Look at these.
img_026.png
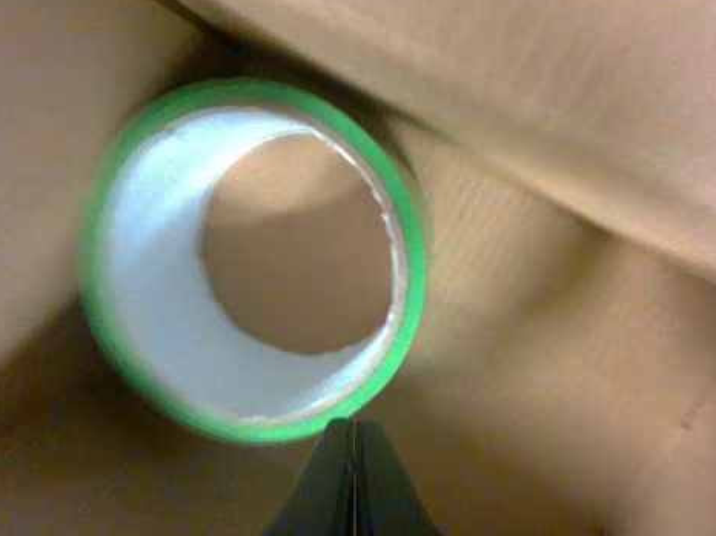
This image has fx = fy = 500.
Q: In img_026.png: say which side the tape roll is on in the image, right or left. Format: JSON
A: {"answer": "left"}
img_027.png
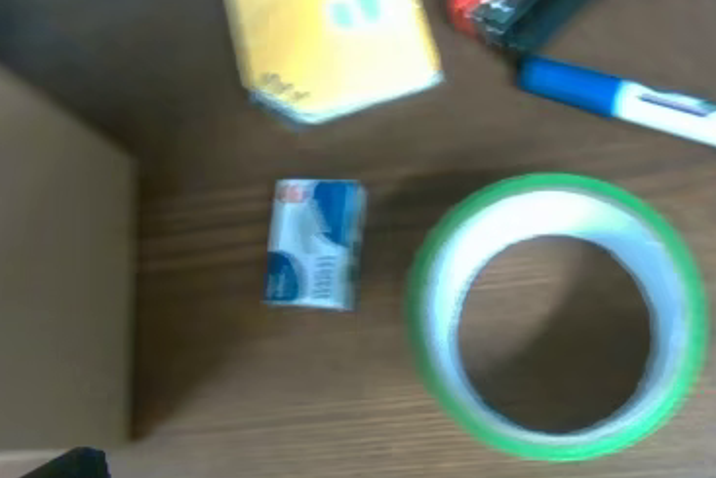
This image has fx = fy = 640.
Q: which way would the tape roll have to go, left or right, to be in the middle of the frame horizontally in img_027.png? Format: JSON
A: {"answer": "left"}
